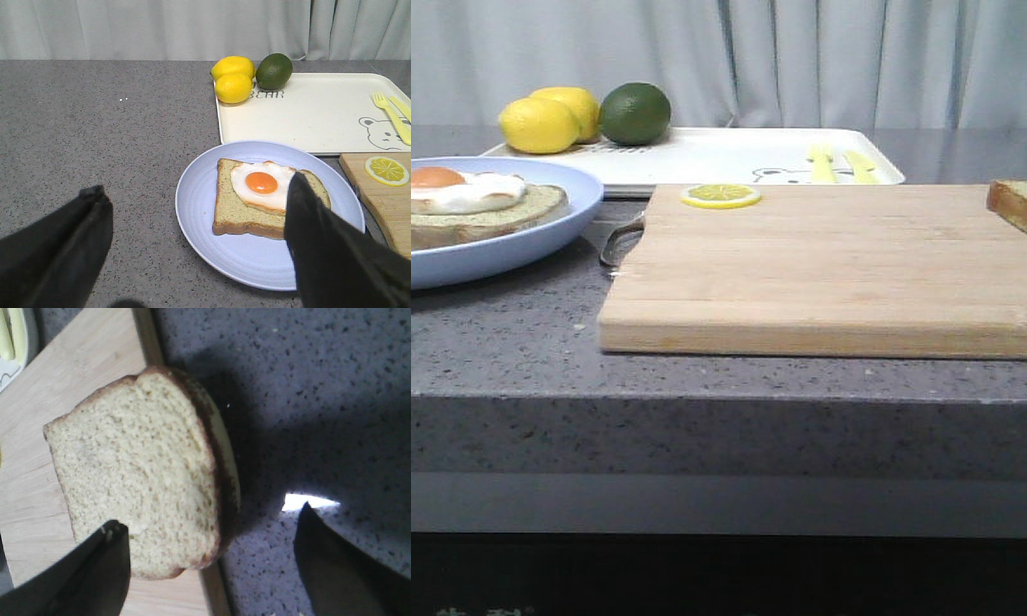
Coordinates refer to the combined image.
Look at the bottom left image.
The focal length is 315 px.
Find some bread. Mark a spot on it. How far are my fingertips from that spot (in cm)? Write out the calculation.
Where the fingertips would meet: at (211, 541), depth ≈ 11.7 cm
Bread: at (138, 468), depth ≈ 17.5 cm
Ahead = object depth - fingertip depth = 17.5 - 11.7 = 5.8 cm
Right of the fingertips ≈ -3.9 cm
Down from the fingertips ≈ -2.4 cm
Distance = √(ahead² + right² + down²) = √(5.8² + (-3.9)² + (-2.4)²) = 7.4 cm
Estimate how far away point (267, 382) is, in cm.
15.6
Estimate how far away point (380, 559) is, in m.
0.14
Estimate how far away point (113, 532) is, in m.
0.10
